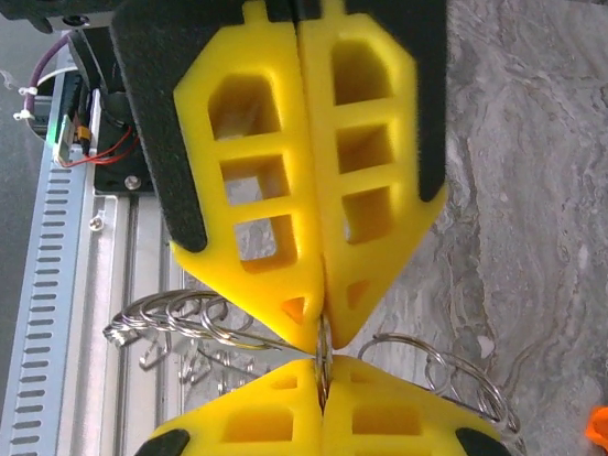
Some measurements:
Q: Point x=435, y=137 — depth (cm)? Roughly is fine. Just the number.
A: 8
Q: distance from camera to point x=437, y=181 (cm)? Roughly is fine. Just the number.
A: 8
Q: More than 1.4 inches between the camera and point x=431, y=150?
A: Yes.
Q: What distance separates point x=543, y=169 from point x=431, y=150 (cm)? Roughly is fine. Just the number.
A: 54
